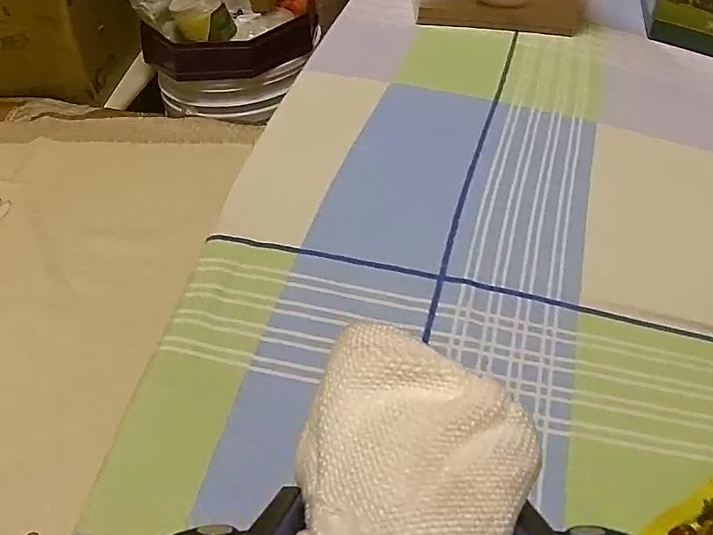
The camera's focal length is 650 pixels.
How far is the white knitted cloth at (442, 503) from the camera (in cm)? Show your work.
Actual span ~ 4.3 cm
Opposite edges: (305, 498), (520, 507)
Apparent span = sqrt((520 - 305)**2 + (507 - 498)**2) = 215 px
Distance from the camera = focal length * actual span / apparent span = 650 * 4.3 / 215 = 13.0 cm
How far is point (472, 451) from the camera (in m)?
0.13
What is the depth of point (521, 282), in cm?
33.0
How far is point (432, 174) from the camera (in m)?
0.38
